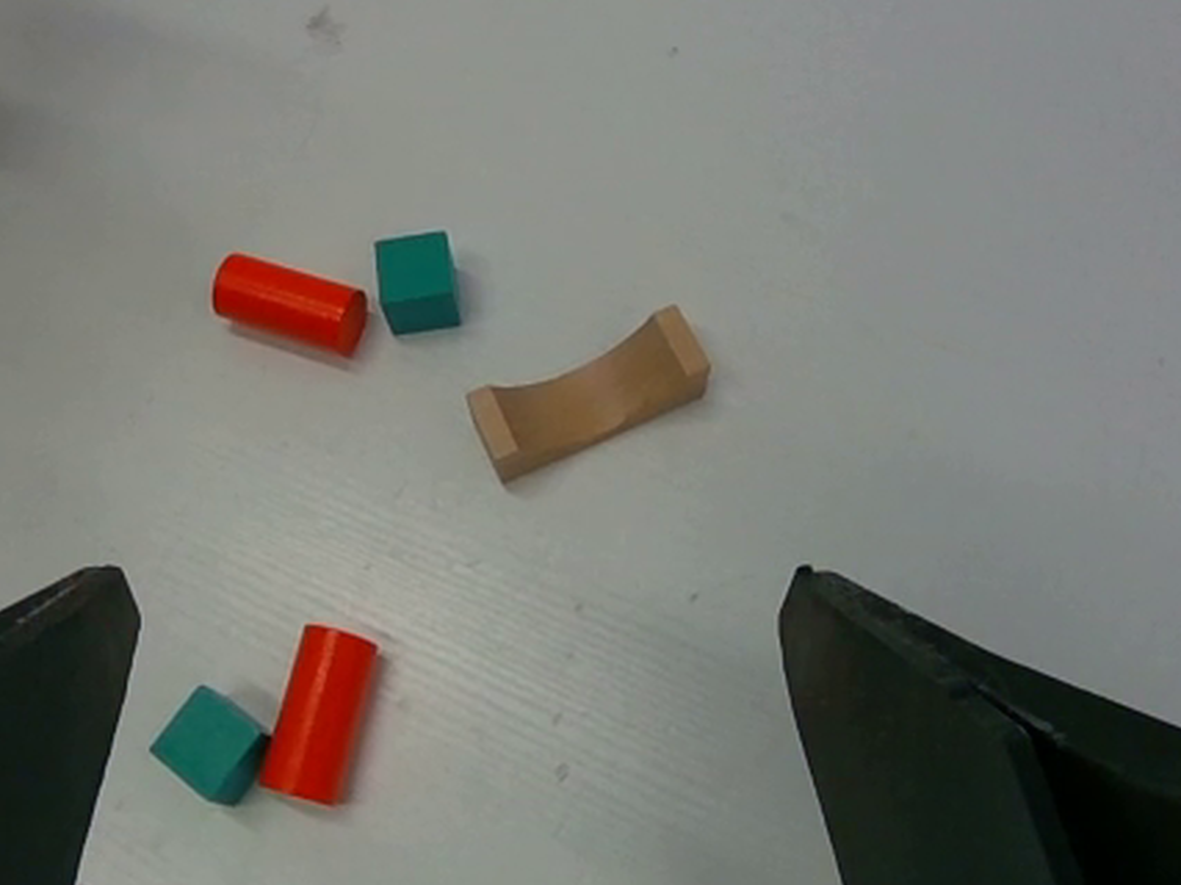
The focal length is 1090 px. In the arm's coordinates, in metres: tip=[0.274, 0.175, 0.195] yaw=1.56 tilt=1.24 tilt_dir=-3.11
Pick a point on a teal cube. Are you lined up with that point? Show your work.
Teal cube: at (419, 280)
Going straight down, the gripper lands at: (533, 751)
Error right in the picture: about -0.033 m
Error up in the picture: about 0.150 m
Picture right, in the arm's axes = (cos(yaw), sin(yaw)) = (cos(1.56), sin(1.56)) = (0.011, 1.000)
Picture up, in the arm's axes = (-sin(yaw), cos(yaw)) = (-1.000, 0.011)
Move = error right * picture right + error up * picture up = -0.033 * (0.011, 1.000) + 0.150 * (-1.000, 0.011) = (-0.150, -0.031) m
New position = tip + move = (0.274, 0.175) + (-0.150, -0.031) = (0.124, 0.144) m
Length of the move = sqrt((-0.150)^2 + (-0.031)^2) = 0.153 m
Lined up (within 0.02 m)? 0.153 >= 0.02, so no
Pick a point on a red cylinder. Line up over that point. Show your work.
Red cylinder: at (291, 300)
Going straight down, the gripper lands at: (533, 751)
Error right in the picture: about -0.076 m
Error up in the picture: about 0.145 m
Picture right, in the arm's axes = (cos(yaw), sin(yaw)) = (cos(1.56), sin(1.56)) = (0.011, 1.000)
Picture up, in the arm's axes = (-sin(yaw), cos(yaw)) = (-1.000, 0.011)
Move = error right * picture right + error up * picture up = -0.076 * (0.011, 1.000) + 0.145 * (-1.000, 0.011) = (-0.146, -0.074) m
New position = tip + move = (0.274, 0.175) + (-0.146, -0.074) = (0.128, 0.101) m
Length of the move = sqrt((-0.146)^2 + (-0.074)^2) = 0.164 m
Lined up before moving (within 0.02 m)? 0.164 >= 0.02, so no
